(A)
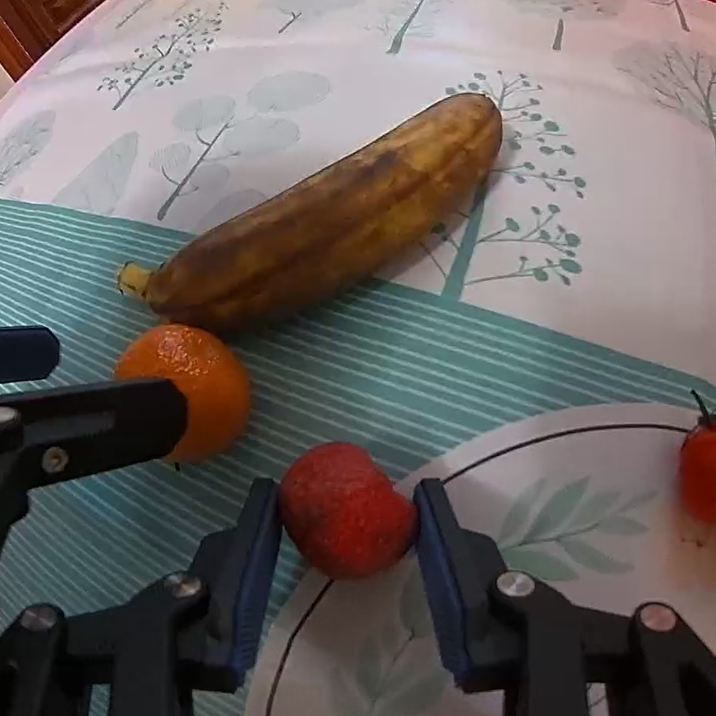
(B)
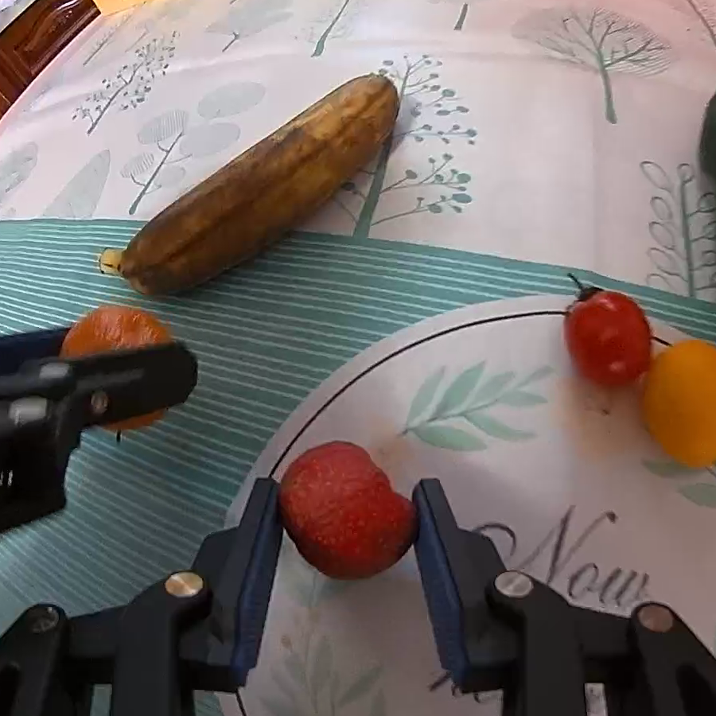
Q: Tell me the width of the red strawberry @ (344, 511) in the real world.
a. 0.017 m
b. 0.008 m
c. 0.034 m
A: c
